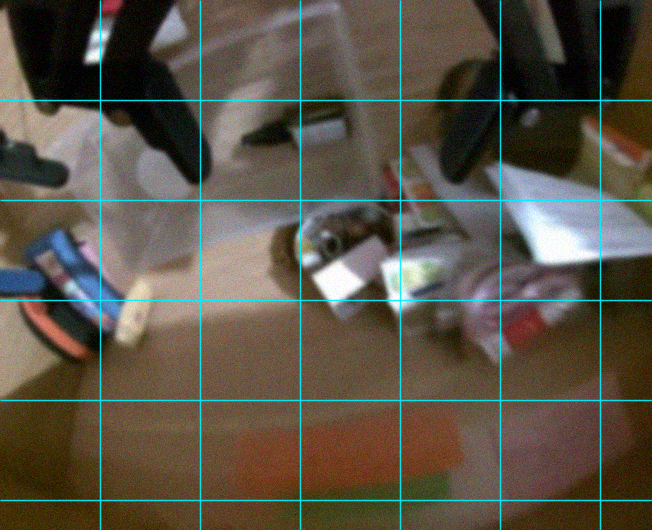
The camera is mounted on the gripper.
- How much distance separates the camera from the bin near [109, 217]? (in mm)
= 231
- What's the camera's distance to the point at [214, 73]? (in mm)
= 200
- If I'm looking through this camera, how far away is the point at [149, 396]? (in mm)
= 294
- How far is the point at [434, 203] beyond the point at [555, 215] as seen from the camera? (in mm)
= 107
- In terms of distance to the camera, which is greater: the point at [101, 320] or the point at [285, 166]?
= point at [101, 320]
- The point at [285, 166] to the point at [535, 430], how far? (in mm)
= 319
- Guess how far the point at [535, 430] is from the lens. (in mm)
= 168
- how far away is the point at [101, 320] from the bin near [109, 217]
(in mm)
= 188
